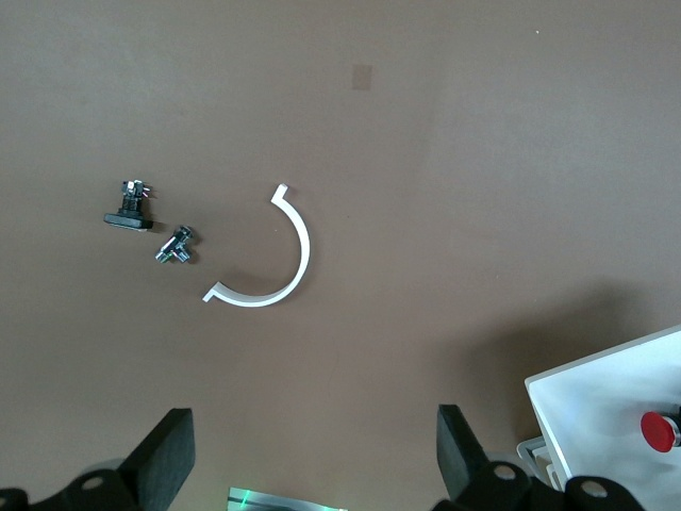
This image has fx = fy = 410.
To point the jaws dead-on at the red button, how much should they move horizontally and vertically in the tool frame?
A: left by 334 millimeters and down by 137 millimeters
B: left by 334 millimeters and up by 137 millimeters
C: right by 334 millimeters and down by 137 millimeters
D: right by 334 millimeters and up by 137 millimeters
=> C: right by 334 millimeters and down by 137 millimeters
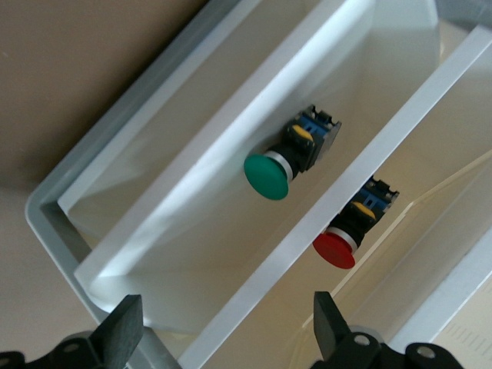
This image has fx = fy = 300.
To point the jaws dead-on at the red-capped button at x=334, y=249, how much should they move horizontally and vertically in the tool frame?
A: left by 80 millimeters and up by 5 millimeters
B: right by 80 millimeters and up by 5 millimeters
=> B: right by 80 millimeters and up by 5 millimeters
